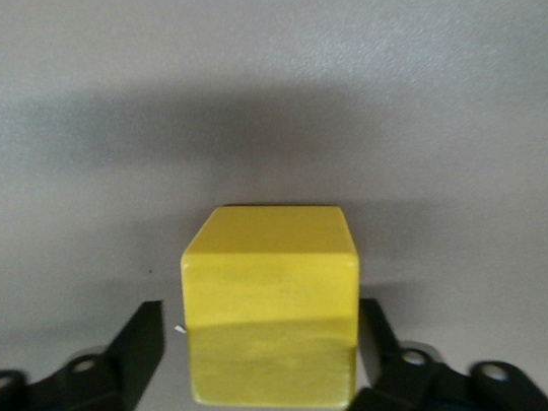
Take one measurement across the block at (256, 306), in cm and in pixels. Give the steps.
Real span ≈ 5.2 cm
Endpoints: (185, 306), (357, 306)
Span in pixels = 357 - 185 = 172 px
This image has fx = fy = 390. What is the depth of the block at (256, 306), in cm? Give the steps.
Distance = focal length × real span / span in pixels = 390 × 5.2 / 172 = 11.8 cm
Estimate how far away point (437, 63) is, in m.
0.145
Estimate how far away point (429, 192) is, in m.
0.154
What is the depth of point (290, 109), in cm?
15.0
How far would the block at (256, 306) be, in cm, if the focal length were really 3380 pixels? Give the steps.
Distance = focal length × real span / span in pixels = 3380 × 5.2 / 172 = 102.2 cm
